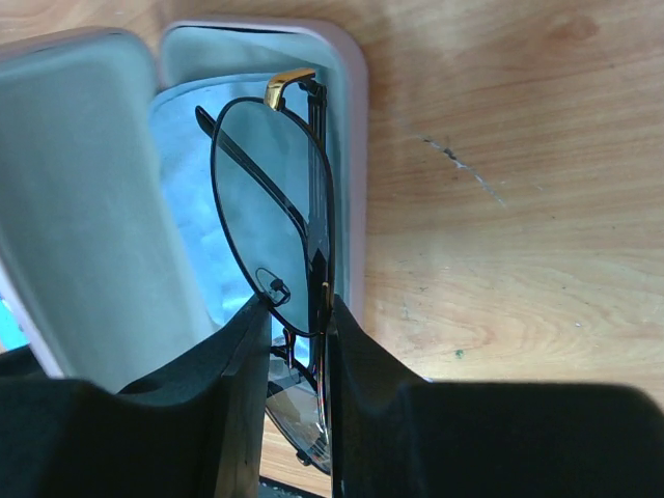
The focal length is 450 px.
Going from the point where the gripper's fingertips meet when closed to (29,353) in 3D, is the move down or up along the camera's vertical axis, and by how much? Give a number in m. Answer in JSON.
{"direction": "down", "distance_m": 0.036}

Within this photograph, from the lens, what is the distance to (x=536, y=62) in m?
0.11

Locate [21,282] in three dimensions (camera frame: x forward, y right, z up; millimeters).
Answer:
(124, -89, -10)

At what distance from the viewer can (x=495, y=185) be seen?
13.0 centimetres

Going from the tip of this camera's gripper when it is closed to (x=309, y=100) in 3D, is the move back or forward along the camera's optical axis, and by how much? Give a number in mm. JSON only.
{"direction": "back", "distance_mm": 26}

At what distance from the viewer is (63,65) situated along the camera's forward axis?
0.12 meters

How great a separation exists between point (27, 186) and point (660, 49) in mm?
159

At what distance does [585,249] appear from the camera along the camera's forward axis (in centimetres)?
12.9

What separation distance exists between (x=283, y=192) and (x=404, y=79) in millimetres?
47

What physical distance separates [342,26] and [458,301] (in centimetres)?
9.8

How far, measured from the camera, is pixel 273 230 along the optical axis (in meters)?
0.14

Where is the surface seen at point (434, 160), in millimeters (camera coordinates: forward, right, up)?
(135, 31, 27)

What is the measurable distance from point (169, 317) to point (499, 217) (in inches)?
5.61

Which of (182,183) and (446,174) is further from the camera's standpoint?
(182,183)

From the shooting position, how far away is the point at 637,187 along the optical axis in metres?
0.11

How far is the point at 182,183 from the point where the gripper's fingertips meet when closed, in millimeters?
60

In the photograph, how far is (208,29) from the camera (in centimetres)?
12.9

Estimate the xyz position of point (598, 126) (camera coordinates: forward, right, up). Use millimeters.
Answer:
(110, 65, 30)

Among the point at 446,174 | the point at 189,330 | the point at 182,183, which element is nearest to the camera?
the point at 446,174

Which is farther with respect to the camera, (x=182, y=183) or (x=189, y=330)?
(x=189, y=330)

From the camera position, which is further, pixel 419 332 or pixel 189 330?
pixel 189 330

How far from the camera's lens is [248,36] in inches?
4.95

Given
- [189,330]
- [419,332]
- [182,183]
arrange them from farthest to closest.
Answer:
[189,330], [419,332], [182,183]

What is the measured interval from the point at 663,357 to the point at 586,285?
0.107 ft

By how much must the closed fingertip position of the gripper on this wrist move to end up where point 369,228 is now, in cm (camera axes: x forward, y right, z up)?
(1.1, 2.5, 2.6)

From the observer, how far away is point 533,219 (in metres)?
0.13

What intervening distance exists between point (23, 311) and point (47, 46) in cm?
7.5
